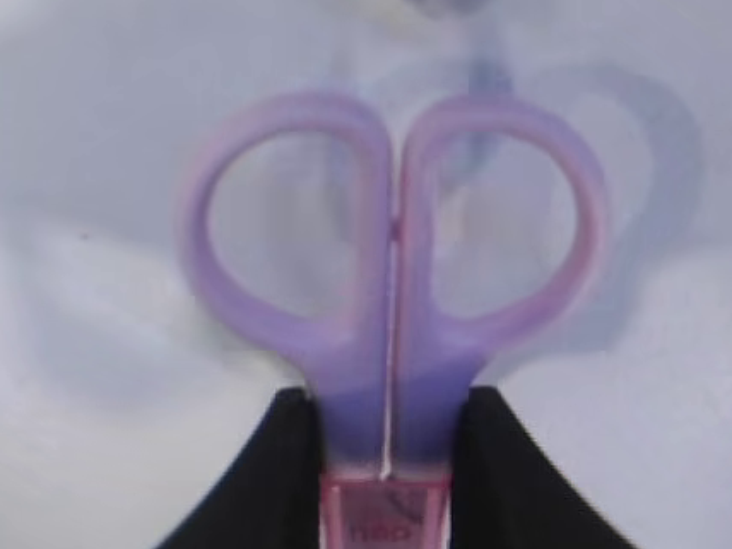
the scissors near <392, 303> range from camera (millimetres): 110
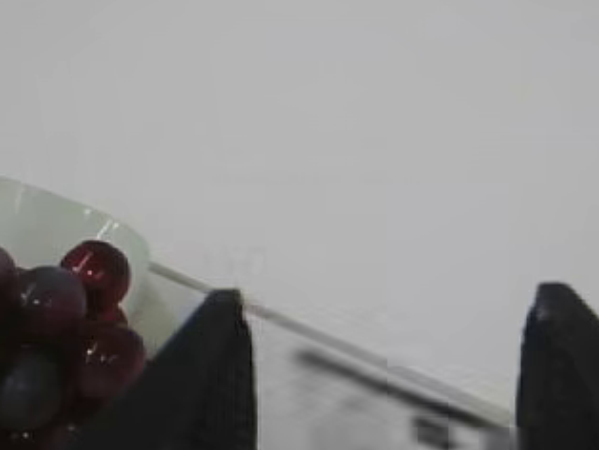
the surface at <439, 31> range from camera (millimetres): 506
